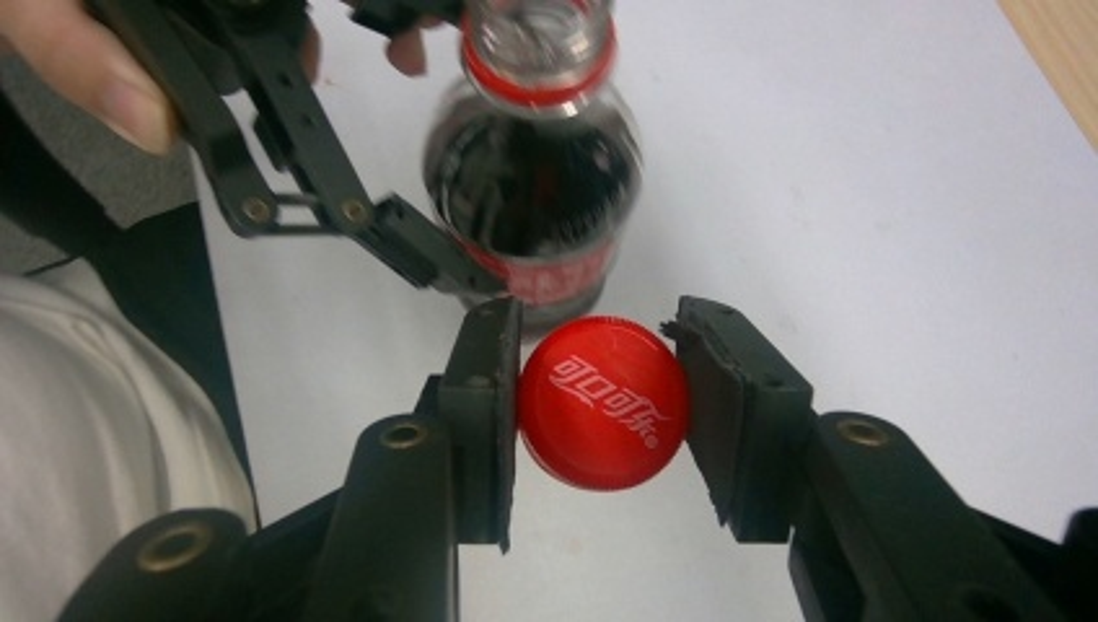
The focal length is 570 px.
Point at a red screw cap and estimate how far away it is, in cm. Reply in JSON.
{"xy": [602, 400], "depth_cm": 8.7}
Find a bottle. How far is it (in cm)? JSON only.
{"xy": [537, 182], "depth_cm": 13.2}
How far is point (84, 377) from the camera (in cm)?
28.4
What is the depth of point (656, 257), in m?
0.299
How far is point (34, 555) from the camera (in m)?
0.233
